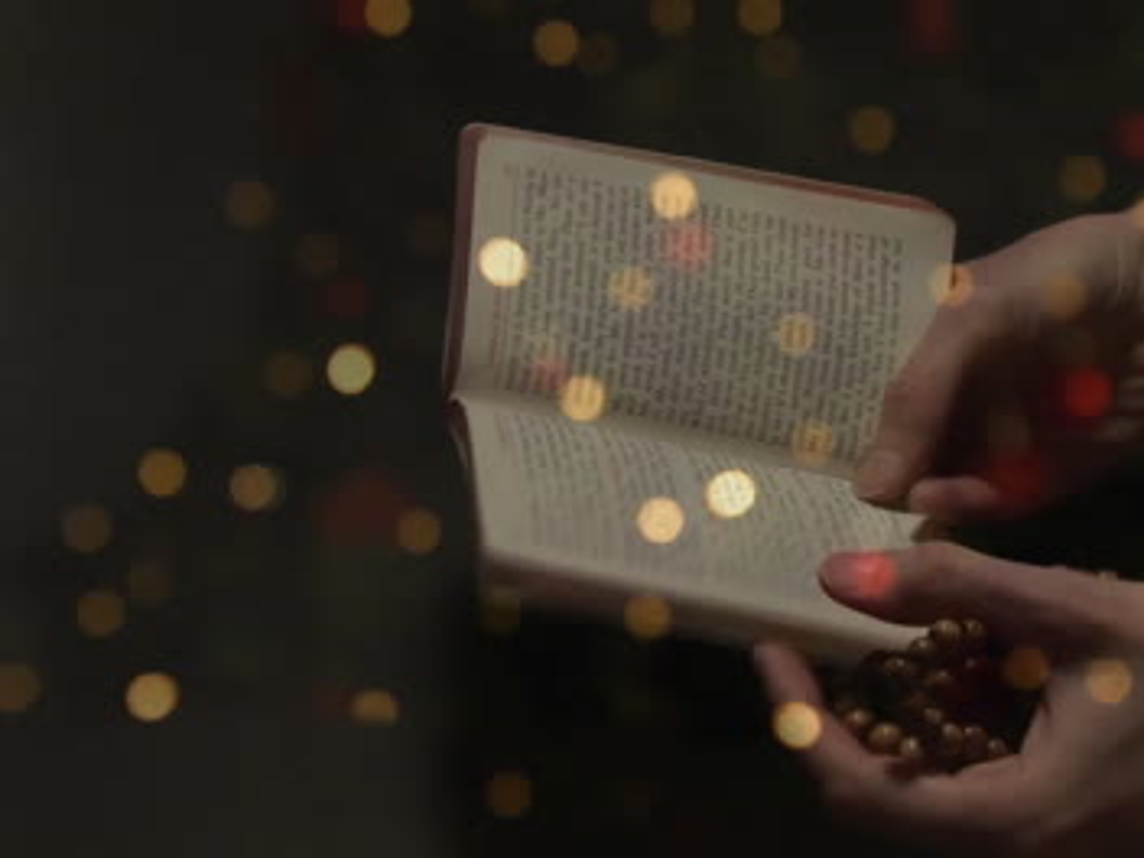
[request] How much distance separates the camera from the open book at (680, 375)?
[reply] 811 millimetres
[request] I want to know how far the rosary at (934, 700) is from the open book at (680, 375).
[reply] 129 millimetres
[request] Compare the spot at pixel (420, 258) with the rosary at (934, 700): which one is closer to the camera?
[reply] the rosary at (934, 700)
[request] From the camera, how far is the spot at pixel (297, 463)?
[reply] 837 millimetres
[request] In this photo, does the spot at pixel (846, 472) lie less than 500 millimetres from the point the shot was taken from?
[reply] no
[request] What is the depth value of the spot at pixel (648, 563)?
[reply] 727 millimetres
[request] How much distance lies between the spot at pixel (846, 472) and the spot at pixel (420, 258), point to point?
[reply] 155 millimetres
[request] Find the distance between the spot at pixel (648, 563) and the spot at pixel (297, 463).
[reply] 154 millimetres
